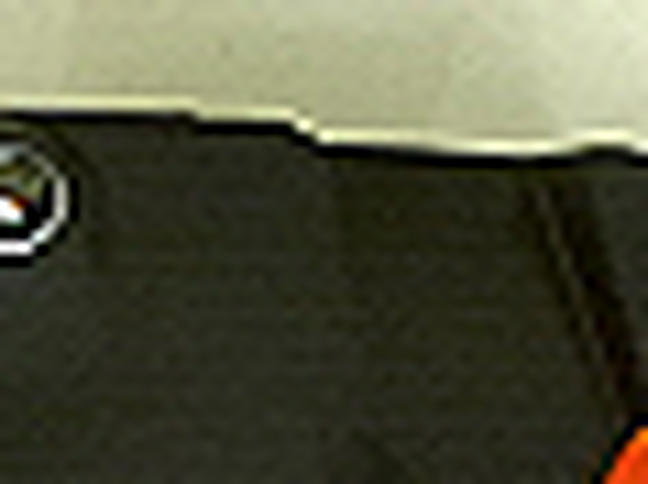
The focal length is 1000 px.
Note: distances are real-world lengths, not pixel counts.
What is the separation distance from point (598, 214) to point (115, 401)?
0.336 metres

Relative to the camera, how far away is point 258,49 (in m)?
0.936

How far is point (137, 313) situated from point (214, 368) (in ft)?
0.149

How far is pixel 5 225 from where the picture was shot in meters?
0.495

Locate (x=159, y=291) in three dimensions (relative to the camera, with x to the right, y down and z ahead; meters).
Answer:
(-0.079, 0.025, 0.512)

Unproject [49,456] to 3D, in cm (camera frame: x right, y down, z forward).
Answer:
(-12.1, 9.7, 46.8)

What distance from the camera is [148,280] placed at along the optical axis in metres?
0.513

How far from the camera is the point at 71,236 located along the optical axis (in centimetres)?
51.0

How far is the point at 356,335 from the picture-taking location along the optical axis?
1.734 feet

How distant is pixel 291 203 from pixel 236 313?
7.2cm

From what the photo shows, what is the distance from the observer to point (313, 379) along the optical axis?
1.680 ft

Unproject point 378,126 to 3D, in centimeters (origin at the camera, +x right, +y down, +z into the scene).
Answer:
(5.4, -11.0, 96.0)

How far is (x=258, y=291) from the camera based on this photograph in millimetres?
525

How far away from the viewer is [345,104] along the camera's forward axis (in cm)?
95.5

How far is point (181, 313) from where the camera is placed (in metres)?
0.510
